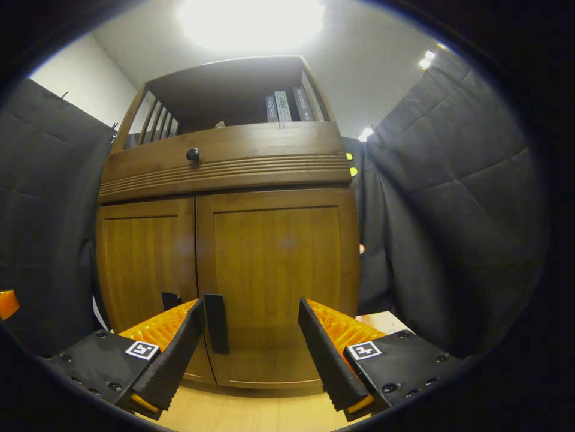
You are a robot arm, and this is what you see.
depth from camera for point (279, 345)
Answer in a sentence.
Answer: The range from the camera to point (279, 345) is 11.1 in.
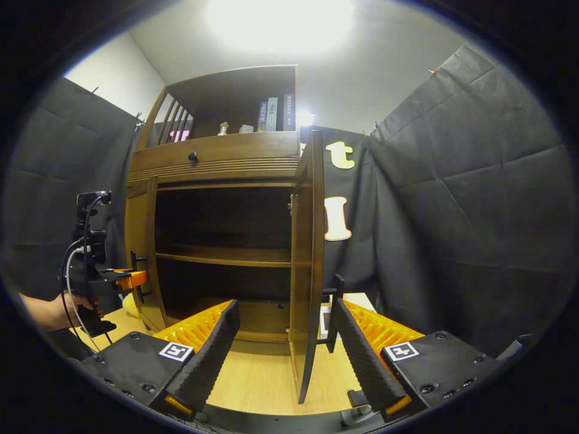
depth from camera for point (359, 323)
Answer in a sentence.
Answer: The range from the camera to point (359, 323) is 4.3 in.
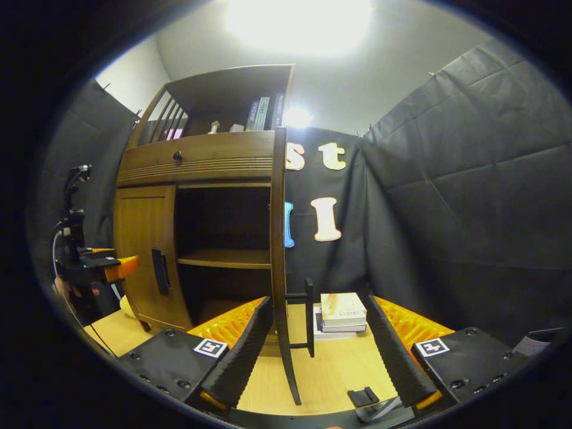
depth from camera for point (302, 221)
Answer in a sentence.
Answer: The range from the camera to point (302, 221) is 45.4 in.
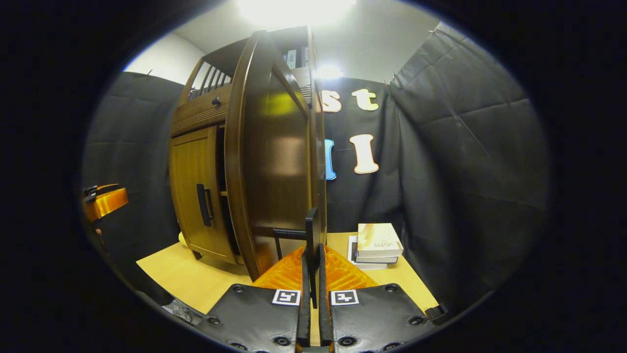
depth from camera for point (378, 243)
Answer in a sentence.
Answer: The range from the camera to point (378, 243) is 19.7 in.
